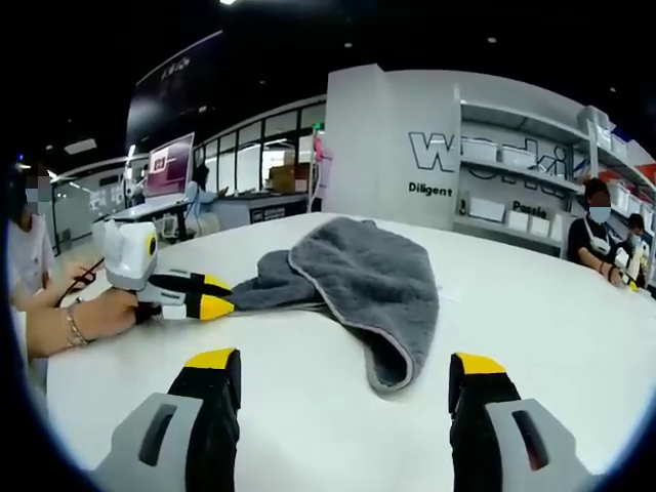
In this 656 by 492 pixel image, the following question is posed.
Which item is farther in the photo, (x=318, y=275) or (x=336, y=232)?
(x=336, y=232)

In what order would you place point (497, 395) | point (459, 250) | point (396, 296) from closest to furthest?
point (497, 395)
point (396, 296)
point (459, 250)

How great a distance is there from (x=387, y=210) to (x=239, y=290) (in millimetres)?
2515

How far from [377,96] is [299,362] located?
2.965 meters

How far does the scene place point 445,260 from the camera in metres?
0.493

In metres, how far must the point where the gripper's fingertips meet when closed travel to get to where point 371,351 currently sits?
0.096

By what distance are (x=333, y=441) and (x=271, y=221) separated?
2.803 ft

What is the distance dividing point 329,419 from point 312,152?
9.310ft

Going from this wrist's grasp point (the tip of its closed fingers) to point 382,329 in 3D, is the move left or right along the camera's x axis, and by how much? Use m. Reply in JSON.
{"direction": "right", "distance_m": 0.031}

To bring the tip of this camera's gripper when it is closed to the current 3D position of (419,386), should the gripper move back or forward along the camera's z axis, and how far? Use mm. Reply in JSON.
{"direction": "forward", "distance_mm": 37}

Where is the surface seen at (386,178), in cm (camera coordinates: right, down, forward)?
(57.1, -95.2, 250.3)

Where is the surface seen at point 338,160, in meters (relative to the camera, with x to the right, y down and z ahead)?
(-0.021, -1.243, 2.618)

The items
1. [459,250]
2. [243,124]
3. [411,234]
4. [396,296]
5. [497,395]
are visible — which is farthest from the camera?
[243,124]

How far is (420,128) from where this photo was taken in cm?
213.5

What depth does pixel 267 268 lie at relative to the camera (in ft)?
0.986

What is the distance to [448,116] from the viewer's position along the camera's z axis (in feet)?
6.319

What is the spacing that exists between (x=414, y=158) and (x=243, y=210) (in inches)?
80.08

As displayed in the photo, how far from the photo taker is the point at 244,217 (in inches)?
83.31

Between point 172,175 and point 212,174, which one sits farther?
point 212,174

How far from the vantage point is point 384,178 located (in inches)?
98.86

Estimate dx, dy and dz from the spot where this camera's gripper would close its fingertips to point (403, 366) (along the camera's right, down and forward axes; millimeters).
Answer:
(49, 50, 55)

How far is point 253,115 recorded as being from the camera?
3.729m

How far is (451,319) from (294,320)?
0.213m

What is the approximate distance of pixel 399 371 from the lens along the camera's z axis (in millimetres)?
177

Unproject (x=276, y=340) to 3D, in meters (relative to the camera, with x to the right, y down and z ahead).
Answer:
(-0.072, 0.095, 0.223)

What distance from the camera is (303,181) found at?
3.092m

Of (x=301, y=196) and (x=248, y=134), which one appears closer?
(x=301, y=196)
